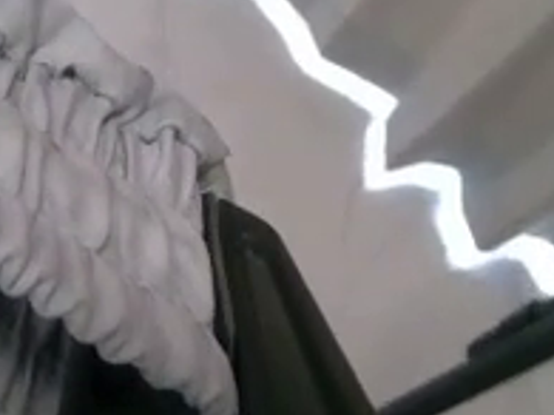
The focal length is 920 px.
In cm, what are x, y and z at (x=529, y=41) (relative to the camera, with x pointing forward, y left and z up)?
(119.1, -29.9, 19.9)

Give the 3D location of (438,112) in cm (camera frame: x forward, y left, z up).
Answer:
(130.3, -21.2, 12.7)

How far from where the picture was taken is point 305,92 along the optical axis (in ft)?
4.566

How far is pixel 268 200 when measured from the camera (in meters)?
1.249

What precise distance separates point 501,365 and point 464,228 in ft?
2.554

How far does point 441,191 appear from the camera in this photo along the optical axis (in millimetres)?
1397

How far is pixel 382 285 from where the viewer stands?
50.29 inches

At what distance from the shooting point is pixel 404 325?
1.259 meters

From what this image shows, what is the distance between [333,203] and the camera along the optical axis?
1.310 m

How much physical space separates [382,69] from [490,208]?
250 millimetres

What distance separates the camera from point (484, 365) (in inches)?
24.62

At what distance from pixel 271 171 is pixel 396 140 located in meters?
0.203

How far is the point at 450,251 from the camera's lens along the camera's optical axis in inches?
54.08

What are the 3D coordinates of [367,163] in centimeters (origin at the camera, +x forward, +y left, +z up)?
(137.9, -12.6, 6.3)

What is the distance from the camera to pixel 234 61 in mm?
1353
